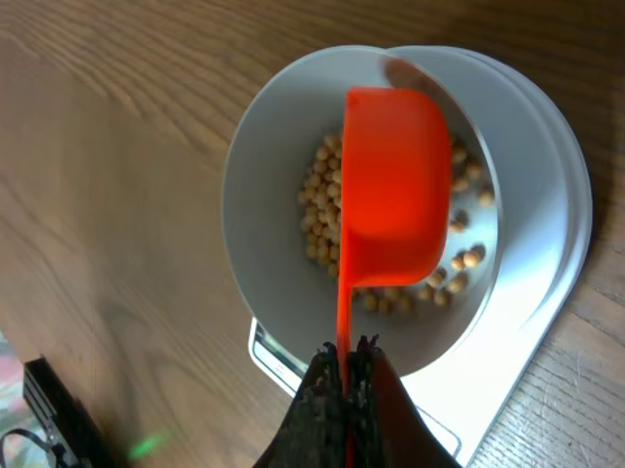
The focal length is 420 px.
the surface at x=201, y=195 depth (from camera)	13.1 in
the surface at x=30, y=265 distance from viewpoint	23.0 in
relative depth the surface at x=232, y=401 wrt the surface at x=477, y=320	8.7 in
